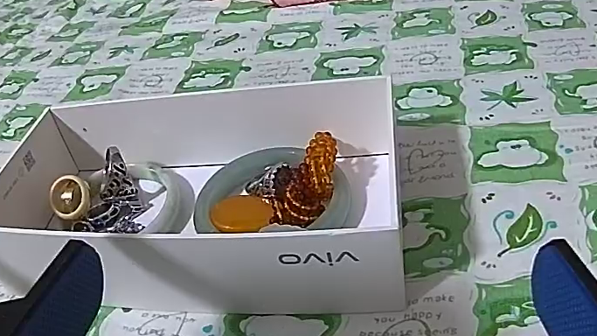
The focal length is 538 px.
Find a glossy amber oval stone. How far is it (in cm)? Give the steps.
Location: (235, 212)
Edge pixels: (208, 213), (274, 213)
Apparent size = 274 − 208 = 66 px
Real size ≈ 2.9 cm
Depth = focal length × real size ÷ apparent size = 538 × 2.9 ÷ 66 = 23.6 cm
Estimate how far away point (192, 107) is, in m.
0.258
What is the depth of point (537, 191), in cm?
22.1
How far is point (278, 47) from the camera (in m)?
0.376
